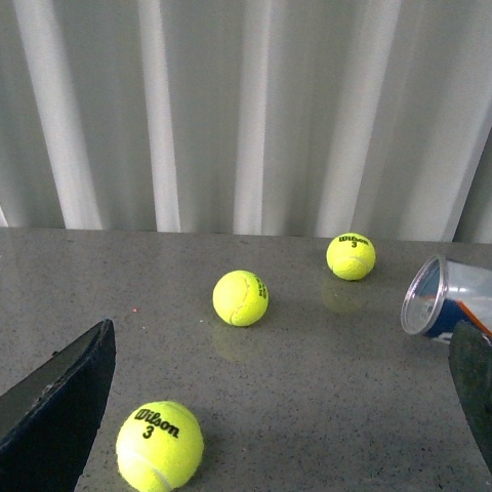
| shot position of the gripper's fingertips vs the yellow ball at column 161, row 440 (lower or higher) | higher |
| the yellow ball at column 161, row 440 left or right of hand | left |
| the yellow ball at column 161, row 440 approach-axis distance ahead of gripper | 11.5 cm |
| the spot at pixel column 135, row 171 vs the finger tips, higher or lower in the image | higher |
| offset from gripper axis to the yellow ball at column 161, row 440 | 6.8 cm left, then 20.4 cm down |
